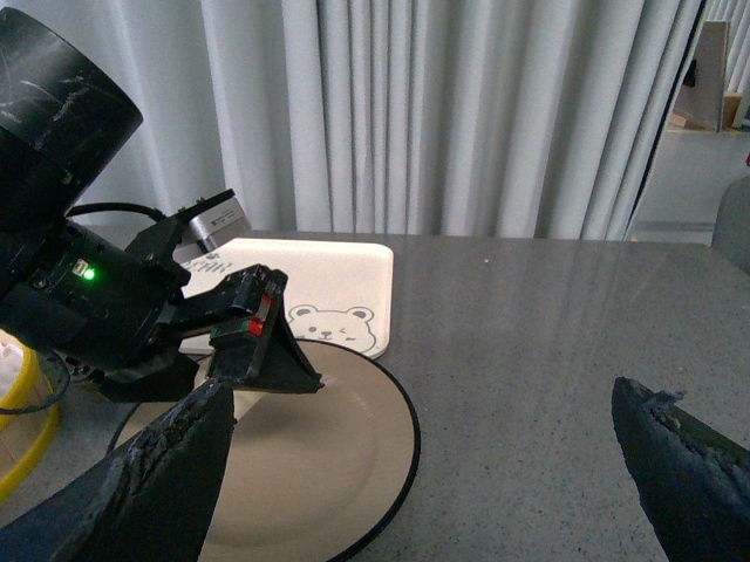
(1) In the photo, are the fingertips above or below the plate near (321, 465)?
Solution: above
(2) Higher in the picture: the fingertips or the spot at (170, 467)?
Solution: the fingertips
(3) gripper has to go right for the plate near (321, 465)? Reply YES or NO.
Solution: NO
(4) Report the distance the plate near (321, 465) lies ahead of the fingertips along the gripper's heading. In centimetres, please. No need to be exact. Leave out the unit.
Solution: 16
